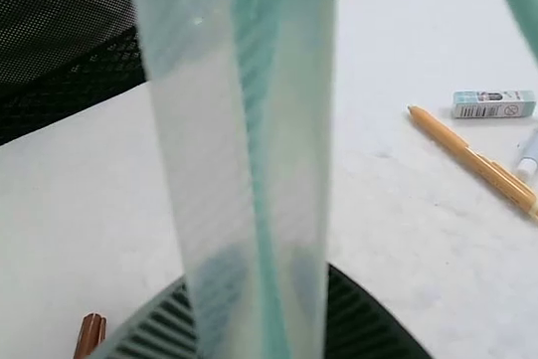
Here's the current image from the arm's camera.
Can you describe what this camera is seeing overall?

A pale, translucent strip with a teal streak fills the middle of the view, in front of a white surface. On the right are an orange pen, a small teal and white item with a barcode, and part of a whitish object at the edge. Black mesh shows at the upper left, with dark ribbed parts and the end of something brown along the bottom.

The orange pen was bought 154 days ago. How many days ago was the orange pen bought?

The orange pen was bought 154 days ago.

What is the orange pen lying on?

The orange pen is lying on a white surface.

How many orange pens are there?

Just one

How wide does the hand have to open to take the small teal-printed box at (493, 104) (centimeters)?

1.7 cm.

